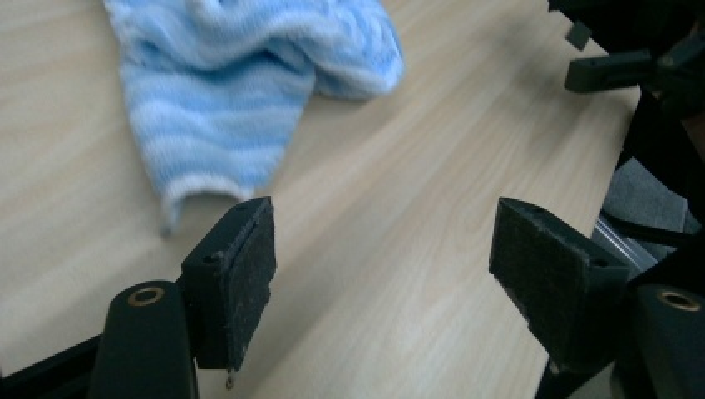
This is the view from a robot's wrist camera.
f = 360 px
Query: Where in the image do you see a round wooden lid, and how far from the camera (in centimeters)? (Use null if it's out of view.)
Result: null
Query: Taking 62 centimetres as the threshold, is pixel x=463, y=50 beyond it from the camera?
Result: No
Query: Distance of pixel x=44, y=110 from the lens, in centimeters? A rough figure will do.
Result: About 15 centimetres
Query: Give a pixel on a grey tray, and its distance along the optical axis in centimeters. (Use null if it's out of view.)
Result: null
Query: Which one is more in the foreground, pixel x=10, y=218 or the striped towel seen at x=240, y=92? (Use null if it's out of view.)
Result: Pixel x=10, y=218
